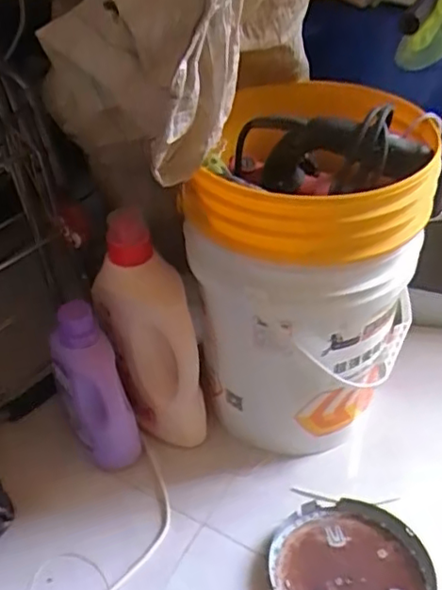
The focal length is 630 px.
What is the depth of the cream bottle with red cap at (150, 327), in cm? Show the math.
Edge pixels: (111, 212), (189, 446)
True size: about 35.8 cm
Size in the image = sqrt((189 - 111)^2 + (446 - 212)^2) = 247 px
Distance = focal length * true size / size in the image = 630 * 35.8 / 247 = 91.3 cm
